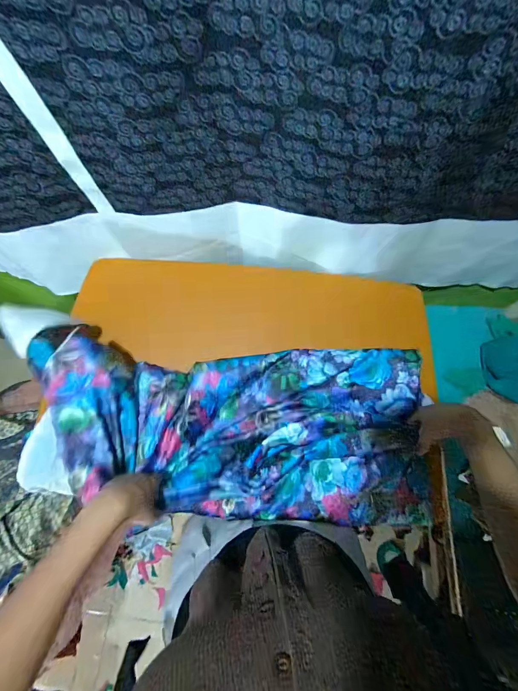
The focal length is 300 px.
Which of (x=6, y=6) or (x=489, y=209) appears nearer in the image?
(x=6, y=6)

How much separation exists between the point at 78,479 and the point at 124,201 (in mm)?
444

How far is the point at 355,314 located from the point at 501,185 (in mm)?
448

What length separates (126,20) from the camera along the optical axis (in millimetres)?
289

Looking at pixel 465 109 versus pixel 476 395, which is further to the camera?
pixel 476 395

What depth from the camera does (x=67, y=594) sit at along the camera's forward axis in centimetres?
30.4

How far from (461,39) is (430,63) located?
28 mm

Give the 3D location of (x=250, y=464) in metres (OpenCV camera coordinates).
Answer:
(-0.014, 0.196, 0.495)

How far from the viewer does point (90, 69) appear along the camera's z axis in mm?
323

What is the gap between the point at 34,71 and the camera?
328 mm

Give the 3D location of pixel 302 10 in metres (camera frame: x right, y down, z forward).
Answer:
(0.042, -0.322, 0.288)

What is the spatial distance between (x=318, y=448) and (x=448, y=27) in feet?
1.711

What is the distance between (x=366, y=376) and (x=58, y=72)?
59.2 cm

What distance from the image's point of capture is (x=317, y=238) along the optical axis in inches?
24.47

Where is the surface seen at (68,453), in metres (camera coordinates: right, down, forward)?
(-0.277, 0.157, 0.436)

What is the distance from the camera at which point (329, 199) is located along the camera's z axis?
0.487 metres

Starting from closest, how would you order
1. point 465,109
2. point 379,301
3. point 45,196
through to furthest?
point 465,109
point 45,196
point 379,301

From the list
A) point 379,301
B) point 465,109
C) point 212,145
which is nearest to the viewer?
point 465,109

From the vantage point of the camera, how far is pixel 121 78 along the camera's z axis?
1.089 ft

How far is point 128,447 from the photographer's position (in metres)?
0.486

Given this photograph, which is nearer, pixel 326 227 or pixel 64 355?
pixel 64 355

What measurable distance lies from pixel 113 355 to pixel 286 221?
42.3 centimetres

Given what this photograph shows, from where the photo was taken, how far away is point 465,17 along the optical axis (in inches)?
10.88
